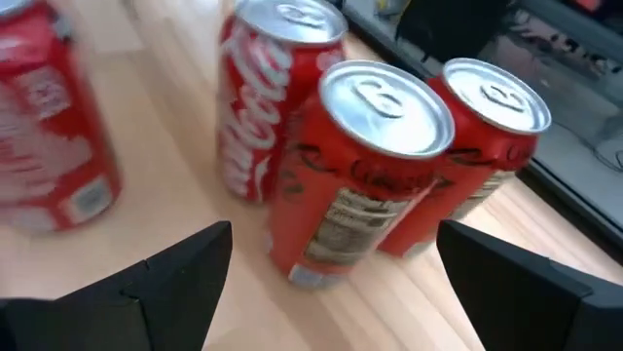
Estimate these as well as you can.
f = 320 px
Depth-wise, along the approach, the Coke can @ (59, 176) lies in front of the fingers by 4.4 centimetres.
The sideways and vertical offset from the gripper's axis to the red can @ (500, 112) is 7.9 centimetres right and 3.2 centimetres up.
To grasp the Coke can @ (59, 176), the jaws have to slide left.
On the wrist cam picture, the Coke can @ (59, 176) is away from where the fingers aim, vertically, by 0.3 centimetres up.
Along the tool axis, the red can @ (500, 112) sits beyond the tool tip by 5.2 centimetres.
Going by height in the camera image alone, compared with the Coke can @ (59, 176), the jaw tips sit lower.
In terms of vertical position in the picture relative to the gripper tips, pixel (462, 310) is further down.
